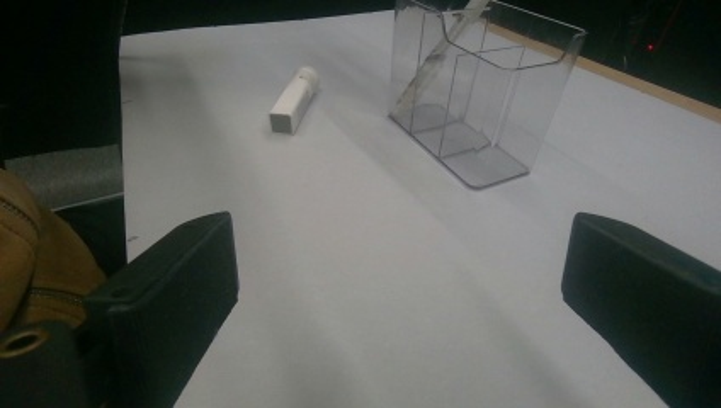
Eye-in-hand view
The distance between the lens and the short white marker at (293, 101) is 31.5 centimeters.
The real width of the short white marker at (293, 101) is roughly 2.4 centimeters.
